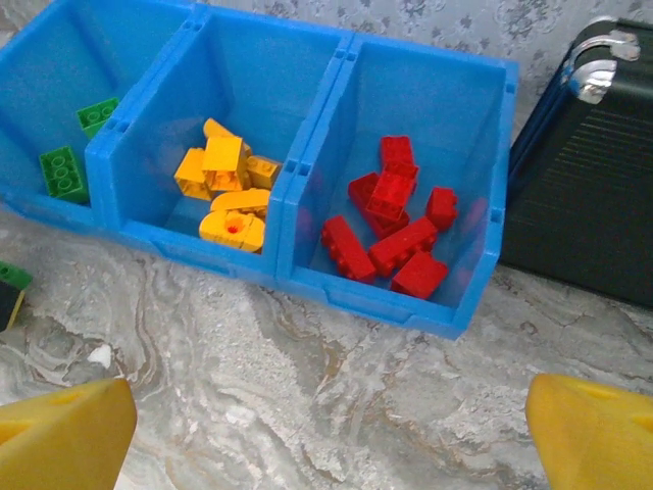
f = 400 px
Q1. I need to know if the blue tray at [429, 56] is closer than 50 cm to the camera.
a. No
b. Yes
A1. b.

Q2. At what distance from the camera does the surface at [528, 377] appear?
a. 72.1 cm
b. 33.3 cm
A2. b.

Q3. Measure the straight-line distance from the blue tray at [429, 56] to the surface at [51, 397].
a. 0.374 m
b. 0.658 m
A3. a.

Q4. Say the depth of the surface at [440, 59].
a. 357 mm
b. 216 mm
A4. a.

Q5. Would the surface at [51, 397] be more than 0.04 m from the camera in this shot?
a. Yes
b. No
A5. a.

